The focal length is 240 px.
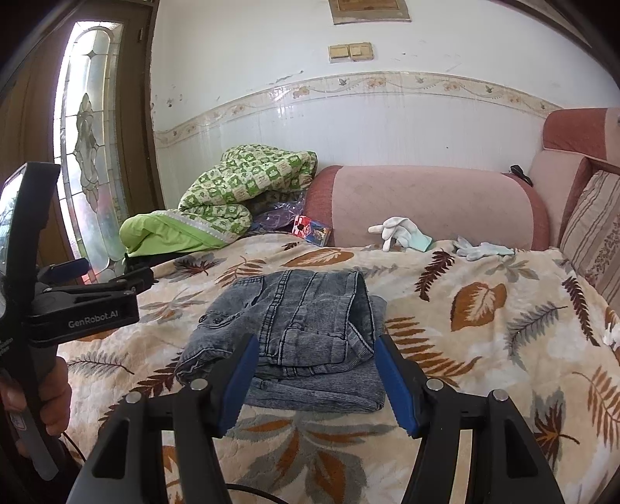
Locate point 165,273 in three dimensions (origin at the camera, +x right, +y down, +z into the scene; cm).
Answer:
(-40.4, -0.2, 55.7)

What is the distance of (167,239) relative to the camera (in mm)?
591

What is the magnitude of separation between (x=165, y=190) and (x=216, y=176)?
64.5 cm

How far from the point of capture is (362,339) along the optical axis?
0.241 metres

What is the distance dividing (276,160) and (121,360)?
679 millimetres

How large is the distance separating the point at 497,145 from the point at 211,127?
4.176ft

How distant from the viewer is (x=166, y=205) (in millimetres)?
1092

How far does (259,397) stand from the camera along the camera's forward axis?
225 millimetres

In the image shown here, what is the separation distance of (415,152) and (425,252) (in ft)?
1.590

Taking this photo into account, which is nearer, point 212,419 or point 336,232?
point 212,419

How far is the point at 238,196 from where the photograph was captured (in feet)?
2.186

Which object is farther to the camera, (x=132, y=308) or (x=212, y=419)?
(x=132, y=308)

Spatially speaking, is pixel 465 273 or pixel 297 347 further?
pixel 465 273

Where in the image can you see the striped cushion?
[593, 229]

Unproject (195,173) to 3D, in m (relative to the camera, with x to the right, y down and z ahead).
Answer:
(-0.618, -0.524, 1.051)

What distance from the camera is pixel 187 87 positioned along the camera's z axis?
834 mm

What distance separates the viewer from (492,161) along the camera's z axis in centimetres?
66.8

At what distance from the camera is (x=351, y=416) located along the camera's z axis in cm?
20.6
